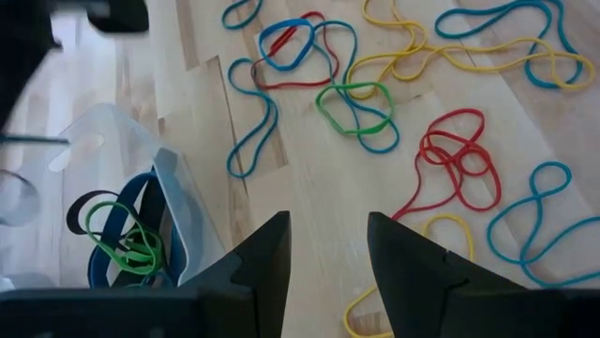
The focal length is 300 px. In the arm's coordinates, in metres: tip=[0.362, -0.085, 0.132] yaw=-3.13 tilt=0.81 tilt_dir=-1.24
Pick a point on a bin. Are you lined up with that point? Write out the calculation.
Bin: at (178, 211)
Going straight down, the gripper lands at: (372, 264)
Offset right in the image ≈ -0.138 m
Offset up in the image ≈ 0.040 m
Image right, in the arm's axes = (cos(yaw), sin(yaw)) = (cos(-3.13), sin(-3.13)) = (-1.000, -0.012)
Image up, in the arm's axes = (-sin(yaw), cos(yaw)) = (0.012, -1.000)
Move = offset right × image right + offset up × image up = -0.138 × (-1.000, -0.012) + 0.040 × (0.012, -1.000) = (0.138, -0.038) m
New position = tip + move = (0.362, -0.085) + (0.138, -0.038) = (0.500, -0.123) m
Distance to move = √(0.138² + (-0.038)²) = 0.143 m
Lined up (within 0.02 m)? 0.143 ≥ 0.02, so no
